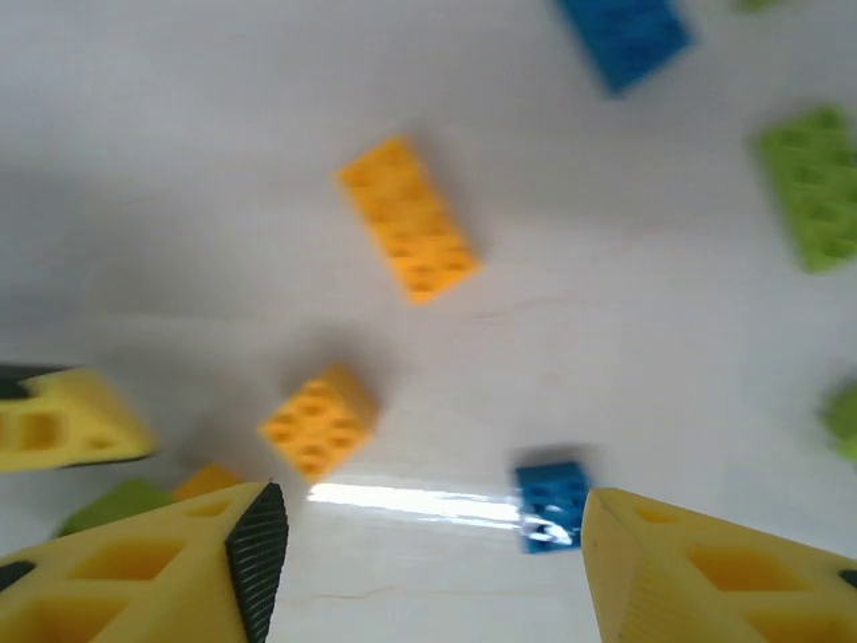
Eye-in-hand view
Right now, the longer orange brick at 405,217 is 14 centimeters from the gripper tips.
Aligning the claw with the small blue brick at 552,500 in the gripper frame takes 5 centimeters to the right and 9 centimeters down.
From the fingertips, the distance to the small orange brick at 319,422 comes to 12 centimeters.
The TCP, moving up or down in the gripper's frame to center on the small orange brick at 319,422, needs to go 5 centimeters down.
